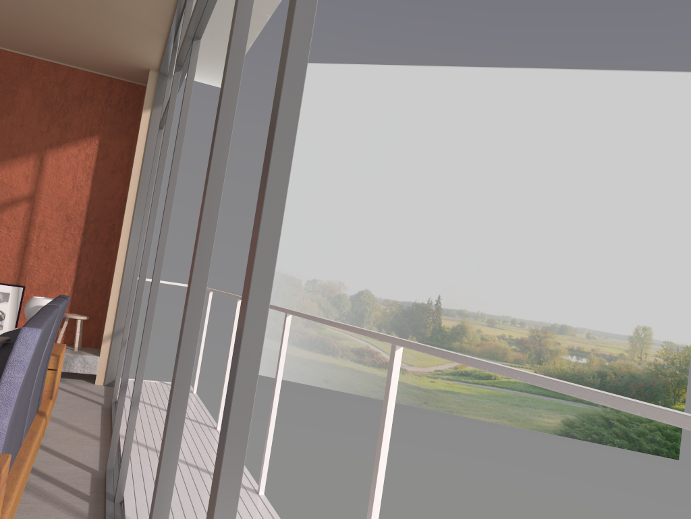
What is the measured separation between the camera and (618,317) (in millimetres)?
19938

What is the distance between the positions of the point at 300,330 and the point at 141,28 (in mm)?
18853

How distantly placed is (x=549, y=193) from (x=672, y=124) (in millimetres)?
4490

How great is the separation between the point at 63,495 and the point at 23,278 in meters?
3.73

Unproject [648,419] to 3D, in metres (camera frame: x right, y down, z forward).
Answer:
(9.81, 5.18, 19.36)

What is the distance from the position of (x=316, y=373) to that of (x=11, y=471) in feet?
68.2

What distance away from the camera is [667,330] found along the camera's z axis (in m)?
19.5

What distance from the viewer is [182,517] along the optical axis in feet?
9.12

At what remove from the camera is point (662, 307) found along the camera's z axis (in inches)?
771

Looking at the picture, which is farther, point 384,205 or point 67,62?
point 384,205

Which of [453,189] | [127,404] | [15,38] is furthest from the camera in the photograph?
[453,189]

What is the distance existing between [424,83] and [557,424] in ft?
43.3

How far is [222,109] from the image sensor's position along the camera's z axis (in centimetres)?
136

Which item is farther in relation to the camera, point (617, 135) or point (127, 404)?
point (617, 135)

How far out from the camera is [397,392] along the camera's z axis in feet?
71.8

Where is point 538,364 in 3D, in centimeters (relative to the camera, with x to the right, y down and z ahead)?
(661, 360, 2054)

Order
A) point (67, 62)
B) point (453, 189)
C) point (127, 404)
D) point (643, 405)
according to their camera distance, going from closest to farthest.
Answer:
point (643, 405), point (127, 404), point (67, 62), point (453, 189)

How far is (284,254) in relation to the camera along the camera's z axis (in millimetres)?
23813

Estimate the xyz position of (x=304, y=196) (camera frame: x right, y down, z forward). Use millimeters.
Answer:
(-1625, -2484, 23816)

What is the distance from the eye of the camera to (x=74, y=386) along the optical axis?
557 centimetres

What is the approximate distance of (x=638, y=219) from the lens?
65.9ft

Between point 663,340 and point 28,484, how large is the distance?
20345 mm

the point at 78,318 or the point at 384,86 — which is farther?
the point at 384,86
